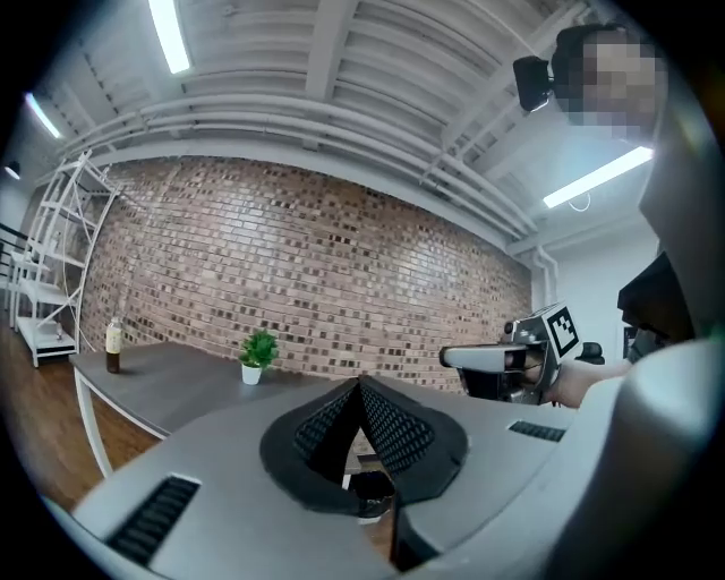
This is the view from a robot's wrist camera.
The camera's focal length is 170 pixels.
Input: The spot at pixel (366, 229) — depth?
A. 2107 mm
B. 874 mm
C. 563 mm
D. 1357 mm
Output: D.
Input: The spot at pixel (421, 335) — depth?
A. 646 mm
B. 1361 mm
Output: B.
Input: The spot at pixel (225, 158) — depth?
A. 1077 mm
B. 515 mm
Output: A.
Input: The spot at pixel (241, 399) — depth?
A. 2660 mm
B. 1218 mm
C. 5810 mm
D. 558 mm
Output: D.
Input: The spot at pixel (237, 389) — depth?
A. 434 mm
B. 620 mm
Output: B.
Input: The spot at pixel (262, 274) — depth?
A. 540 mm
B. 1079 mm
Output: B.
